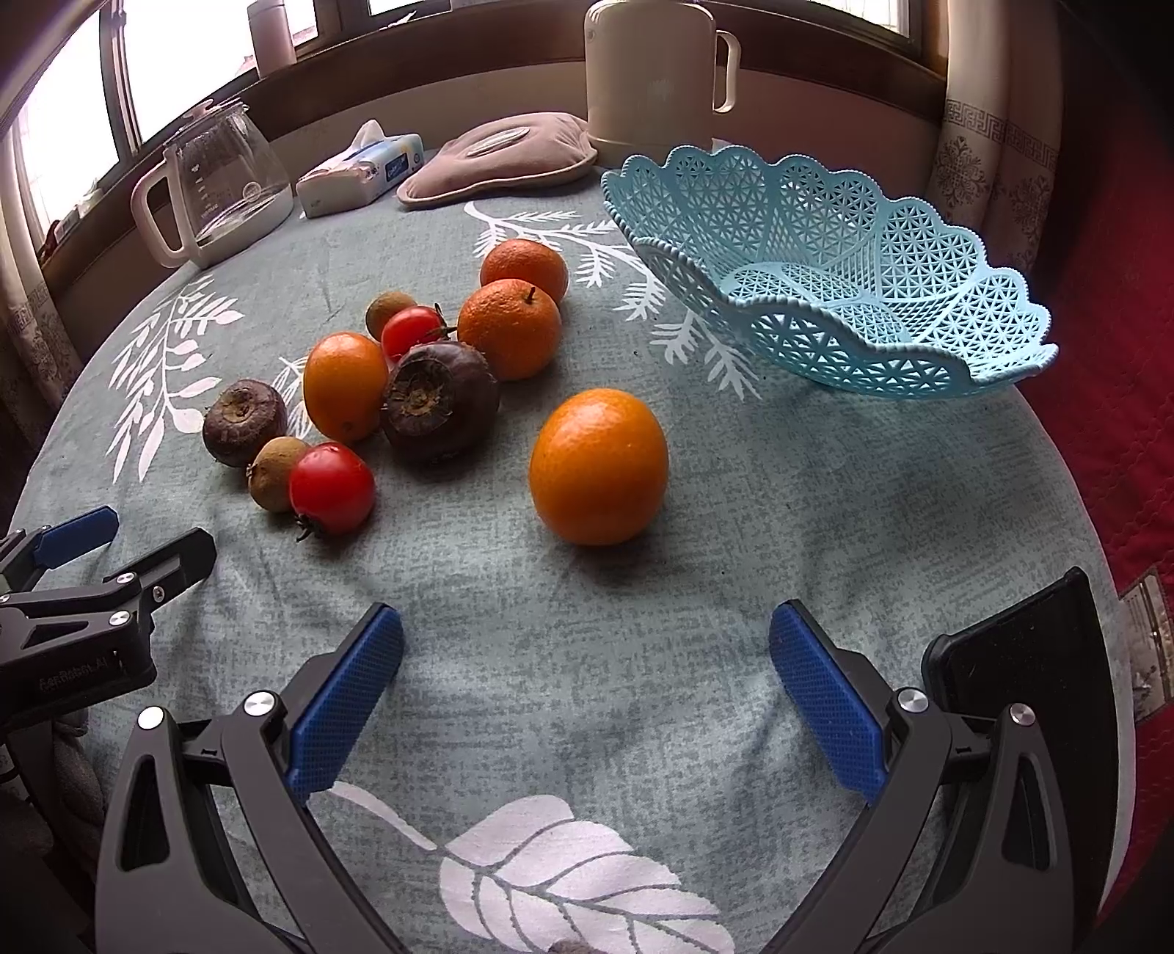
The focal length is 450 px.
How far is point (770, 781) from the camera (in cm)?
8.0
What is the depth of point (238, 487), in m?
0.149
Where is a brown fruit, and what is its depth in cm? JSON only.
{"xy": [266, 475], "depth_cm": 12.7}
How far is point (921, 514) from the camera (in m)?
0.120
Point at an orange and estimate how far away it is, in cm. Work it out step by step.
Location: (601, 452)
Endpoints: (598, 389), (598, 544)
Size in pixels = 544 - 389 = 155 px
True size: about 4.1 cm
Depth = focal length * true size / size in pixels = 450 * 4.1 / 155 = 11.9 cm
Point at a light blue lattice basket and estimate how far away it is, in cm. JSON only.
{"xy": [850, 286], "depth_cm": 20.5}
